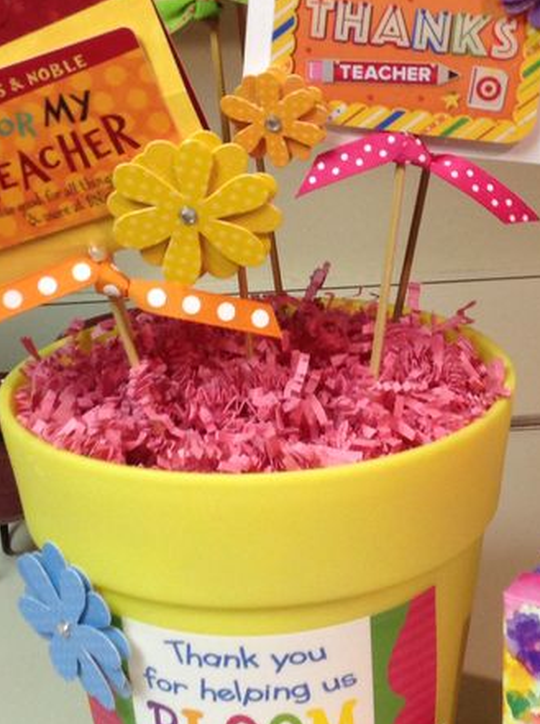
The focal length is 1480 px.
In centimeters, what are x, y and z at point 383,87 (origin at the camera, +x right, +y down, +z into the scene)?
(5, -12, 65)

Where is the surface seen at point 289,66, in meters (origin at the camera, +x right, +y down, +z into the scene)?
(0.01, -0.13, 0.65)

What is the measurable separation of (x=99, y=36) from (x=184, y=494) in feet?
0.64

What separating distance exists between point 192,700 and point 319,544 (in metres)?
0.10

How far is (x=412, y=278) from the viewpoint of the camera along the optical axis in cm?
123

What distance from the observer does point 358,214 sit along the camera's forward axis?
1217mm

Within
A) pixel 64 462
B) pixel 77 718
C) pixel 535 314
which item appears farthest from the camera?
pixel 535 314

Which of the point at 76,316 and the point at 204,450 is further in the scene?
the point at 76,316

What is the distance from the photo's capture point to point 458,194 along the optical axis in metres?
1.21

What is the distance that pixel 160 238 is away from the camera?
0.62m

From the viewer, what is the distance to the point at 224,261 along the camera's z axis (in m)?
0.63

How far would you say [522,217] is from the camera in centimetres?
67

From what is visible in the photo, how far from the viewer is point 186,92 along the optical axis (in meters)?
0.64

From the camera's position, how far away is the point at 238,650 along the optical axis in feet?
2.06

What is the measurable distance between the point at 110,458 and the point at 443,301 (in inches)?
24.8

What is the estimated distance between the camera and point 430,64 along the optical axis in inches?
25.5

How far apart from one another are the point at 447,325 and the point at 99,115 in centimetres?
21

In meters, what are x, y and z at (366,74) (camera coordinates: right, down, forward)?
(0.04, -0.13, 0.65)

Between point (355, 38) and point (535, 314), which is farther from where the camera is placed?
point (535, 314)

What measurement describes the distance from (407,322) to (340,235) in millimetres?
497

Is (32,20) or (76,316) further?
(76,316)

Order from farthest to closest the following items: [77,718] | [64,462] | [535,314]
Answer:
1. [535,314]
2. [77,718]
3. [64,462]

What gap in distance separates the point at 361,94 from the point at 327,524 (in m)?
0.19
